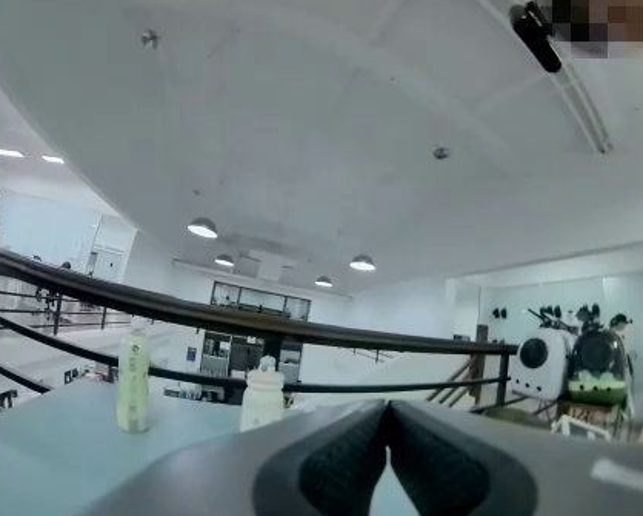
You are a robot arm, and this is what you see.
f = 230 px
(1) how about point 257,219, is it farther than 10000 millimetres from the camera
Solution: no
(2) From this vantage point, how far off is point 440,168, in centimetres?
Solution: It's roughly 331.4 centimetres from the lens.
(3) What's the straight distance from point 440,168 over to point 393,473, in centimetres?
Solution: Roughly 395.0 centimetres.
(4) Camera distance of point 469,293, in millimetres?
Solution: Maybe 4846 millimetres.
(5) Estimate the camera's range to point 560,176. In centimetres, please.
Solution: About 209.6 centimetres from the camera.
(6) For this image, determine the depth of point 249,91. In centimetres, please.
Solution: It's about 277.0 centimetres away.
